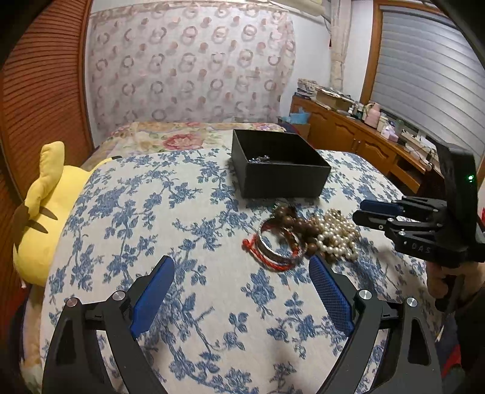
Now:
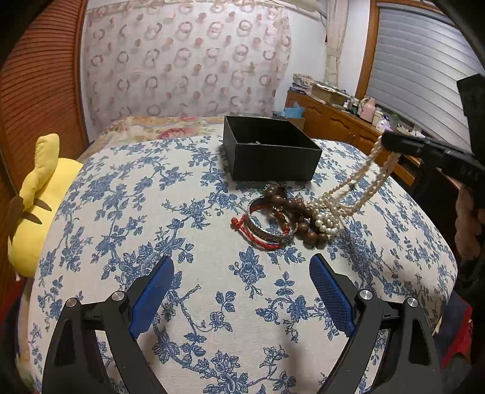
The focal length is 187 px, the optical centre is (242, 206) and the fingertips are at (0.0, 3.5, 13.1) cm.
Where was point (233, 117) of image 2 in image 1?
[242, 131]
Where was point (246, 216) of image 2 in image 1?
[257, 237]
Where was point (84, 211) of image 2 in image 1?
[93, 227]
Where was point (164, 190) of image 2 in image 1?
[174, 208]
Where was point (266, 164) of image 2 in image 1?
[276, 182]
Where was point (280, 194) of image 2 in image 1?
[290, 214]
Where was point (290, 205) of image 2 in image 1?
[301, 226]
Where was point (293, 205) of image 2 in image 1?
[303, 226]
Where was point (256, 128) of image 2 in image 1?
[264, 142]
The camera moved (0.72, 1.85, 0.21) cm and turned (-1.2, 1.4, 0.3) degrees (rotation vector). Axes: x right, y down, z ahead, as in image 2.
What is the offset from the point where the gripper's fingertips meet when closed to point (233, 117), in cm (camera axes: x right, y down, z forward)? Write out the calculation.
Same point in image 1: (242, 131)
Lens distortion: small
Corrected for the turn = (242, 131) rotated by (1.2, -1.4, -0.3) degrees = (237, 126)
Disparity in y = 126 - 117 = 9 px, too small to triangulate
Depth by eye ≈ 30.5 cm
Right of the camera ≈ -1.5 cm
Down from the camera ≈ -15.7 cm
Offset = (right, down, depth) - fingertips = (-1.5, -15.7, 30.5) - (0.0, 3.5, 13.1) = (-1.5, -19.2, 17.4) cm
Between the fingers? no
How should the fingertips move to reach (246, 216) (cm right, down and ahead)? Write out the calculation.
Same point in image 1: (257, 237)
Lens distortion: small
Corrected for the turn = (257, 237) rotated by (1.2, -1.4, -0.3) degrees = (253, 233)
Disparity in y = 233 - 216 = 17 px
Pixels from centre = 233 - 206 = 27 px
Depth = (focal length × move down - pixels from centre × move ahead) / disparity = (187 × 1.85 - 27 × 0.21) / 17 = (345.95 - 5.67) / 17 = 340.28 / 17 = 20.0 cm
Right of the camera = (x - centre x) × depth / focal length = (246 - 242) × 20.0 / 187 = 0.4 cm
Down from the camera = (y - centre y) × depth / focal length = (216 - 206) × 20.0 / 187 = 1.1 cm
Offset = (right, down, depth) - fingertips = (0.4, 1.1, 20.0) - (0.0, 3.5, 13.1) = (0.4, -2.4, 6.9) cm
Between the fingers? no
